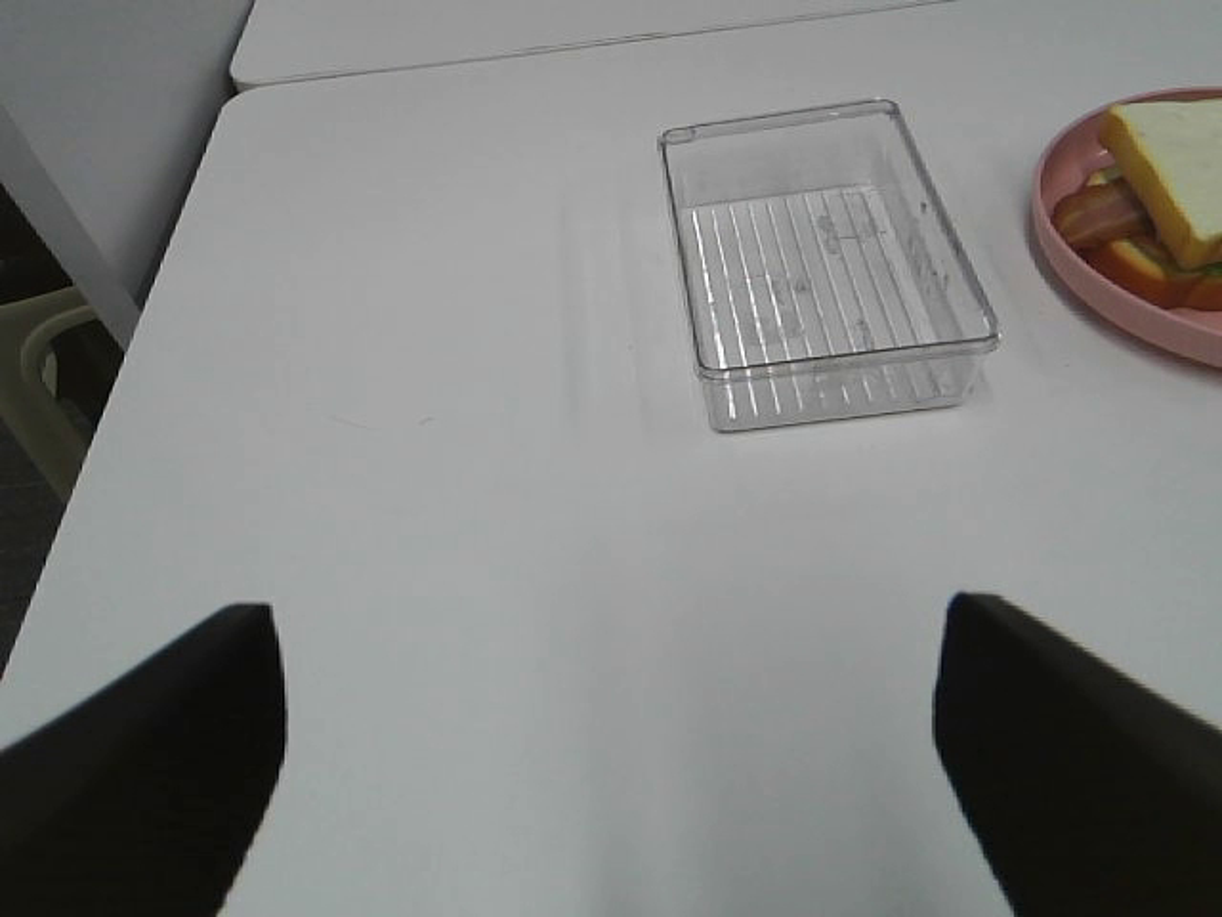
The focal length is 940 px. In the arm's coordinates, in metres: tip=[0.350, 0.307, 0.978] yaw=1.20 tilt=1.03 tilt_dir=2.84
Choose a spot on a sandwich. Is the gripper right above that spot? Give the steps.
Sandwich: pixel (1163, 191)
Where the gripper would land: below the image
Gap right in the image: about 0.249 m
Gap up in the image: about 0.316 m
Image right, in the arm's axes = (cos(yaw), sin(yaw)) = (cos(1.20), sin(1.20)) = (0.362, 0.932)
Image up, in the arm's axes = (-sin(yaw), cos(yaw)) = (-0.932, 0.362)
Move = gap right * image right + gap up * image up = 0.249 * (0.362, 0.932) + 0.316 * (-0.932, 0.362) = (-0.204, 0.346) m
Target = tip + move = (0.350, 0.307) + (-0.204, 0.346) = (0.146, 0.653) m
Length of the move = sqrt((-0.204)^2 + 0.346^2) = 0.402 m
Lined up (within 0.02 m)? 0.402 >= 0.02, so no
